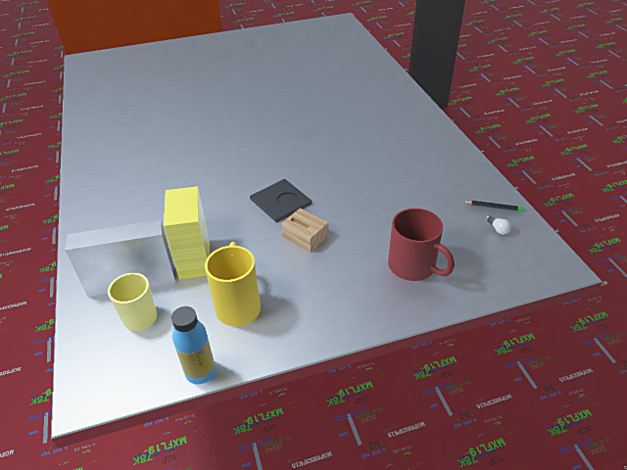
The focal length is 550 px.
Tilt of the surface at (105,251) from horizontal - 90 degrees
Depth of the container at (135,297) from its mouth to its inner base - 6.5 centimetres
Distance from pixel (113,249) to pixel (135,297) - 8.1 centimetres
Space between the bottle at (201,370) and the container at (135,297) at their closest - 9.0 centimetres
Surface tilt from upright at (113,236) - 89 degrees
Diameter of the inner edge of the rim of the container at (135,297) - 5.1 centimetres
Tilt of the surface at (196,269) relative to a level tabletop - 90 degrees
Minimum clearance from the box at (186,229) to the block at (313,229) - 12.4 centimetres
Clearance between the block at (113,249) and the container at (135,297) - 3.1 centimetres
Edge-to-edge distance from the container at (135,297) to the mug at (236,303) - 8.4 centimetres
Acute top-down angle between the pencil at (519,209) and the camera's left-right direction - 13 degrees
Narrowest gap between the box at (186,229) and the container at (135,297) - 5.9 centimetres
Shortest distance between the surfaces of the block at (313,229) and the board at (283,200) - 2.4 centimetres
